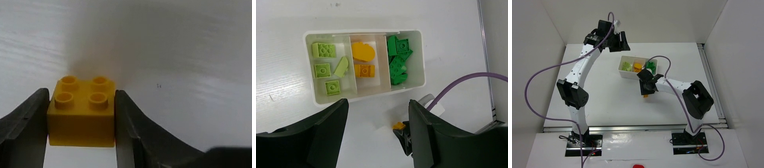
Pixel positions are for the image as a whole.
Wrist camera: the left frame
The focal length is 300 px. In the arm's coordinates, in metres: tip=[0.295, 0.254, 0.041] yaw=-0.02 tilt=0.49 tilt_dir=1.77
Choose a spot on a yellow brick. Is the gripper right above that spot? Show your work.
Yellow brick: pixel (82, 121)
Going straight down, the gripper lands at: (81, 96)
Offset right in the picture ~ 0.003 m
Offset up in the picture ~ -0.002 m
Picture right, in the arm's axes = (cos(yaw), sin(yaw)) = (cos(-0.02), sin(-0.02)) = (1.000, -0.020)
Picture up, in the arm's axes = (-sin(yaw), cos(yaw)) = (0.020, 1.000)
Move = offset right * picture right + offset up * picture up = 0.003 * (1.000, -0.020) + (-0.002) * (0.020, 1.000) = (0.003, -0.002) m
Goal = tip + move = (0.295, 0.254) + (0.003, -0.002) = (0.298, 0.252) m
Length of the move = sqrt(0.003**2 + (-0.002)**2) = 0.004 m
Lined up (within 0.02 m)? 0.004 < 0.02, so yes
